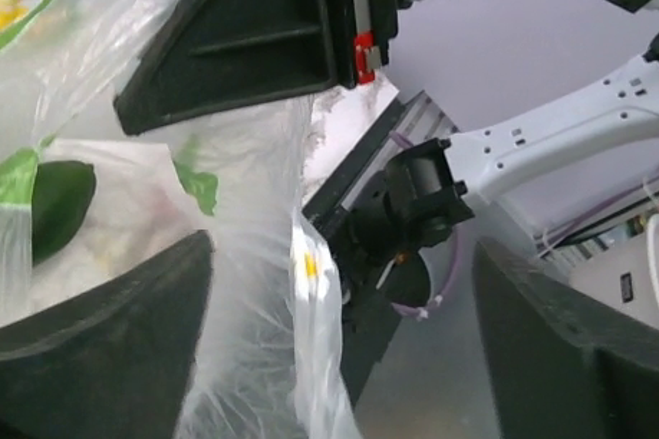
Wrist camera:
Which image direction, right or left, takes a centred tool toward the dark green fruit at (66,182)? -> left
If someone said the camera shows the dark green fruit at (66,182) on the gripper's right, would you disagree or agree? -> disagree
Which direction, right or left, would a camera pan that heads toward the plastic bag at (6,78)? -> left
